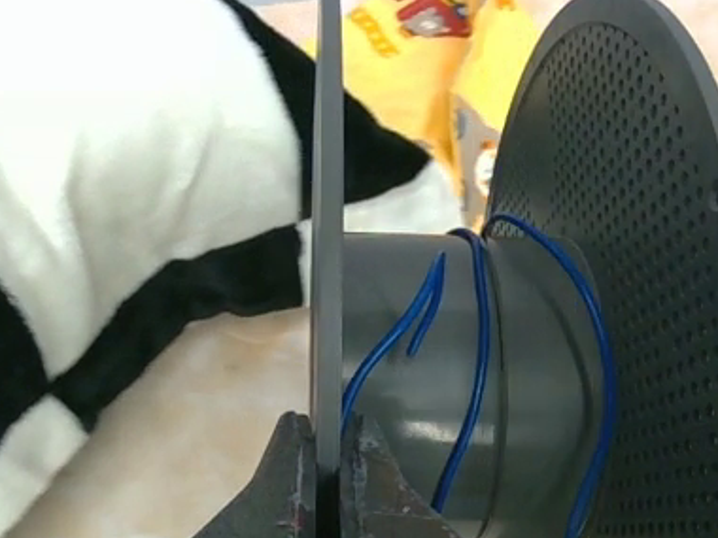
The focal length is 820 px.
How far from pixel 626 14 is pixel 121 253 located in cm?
22.8

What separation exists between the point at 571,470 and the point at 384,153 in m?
0.25

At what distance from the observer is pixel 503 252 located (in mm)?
192

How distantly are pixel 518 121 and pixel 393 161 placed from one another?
6.98 inches

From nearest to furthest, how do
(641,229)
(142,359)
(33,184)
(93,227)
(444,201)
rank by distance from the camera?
(641,229), (33,184), (93,227), (142,359), (444,201)

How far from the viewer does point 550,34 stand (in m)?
0.21

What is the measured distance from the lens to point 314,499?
0.338ft

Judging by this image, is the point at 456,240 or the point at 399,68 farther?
the point at 399,68

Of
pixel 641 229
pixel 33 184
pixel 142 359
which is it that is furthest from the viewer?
pixel 142 359

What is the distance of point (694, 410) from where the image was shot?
0.14 meters

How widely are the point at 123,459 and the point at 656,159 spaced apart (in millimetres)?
323

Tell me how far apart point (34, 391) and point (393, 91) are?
0.31m

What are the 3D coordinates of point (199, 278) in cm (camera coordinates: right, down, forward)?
(-7.6, 0.5, 38.4)

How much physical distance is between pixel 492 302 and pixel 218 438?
267mm

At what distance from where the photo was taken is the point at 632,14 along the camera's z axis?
17.2cm

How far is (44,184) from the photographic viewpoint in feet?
0.96

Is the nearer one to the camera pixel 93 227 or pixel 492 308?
pixel 492 308

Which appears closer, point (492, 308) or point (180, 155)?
point (492, 308)

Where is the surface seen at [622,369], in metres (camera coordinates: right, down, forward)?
(0.054, 0.021, 0.167)

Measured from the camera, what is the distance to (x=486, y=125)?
0.50m

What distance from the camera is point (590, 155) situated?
188 millimetres

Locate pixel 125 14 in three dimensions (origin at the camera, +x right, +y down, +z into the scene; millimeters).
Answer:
(-90, -97, 317)

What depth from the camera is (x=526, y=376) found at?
174mm
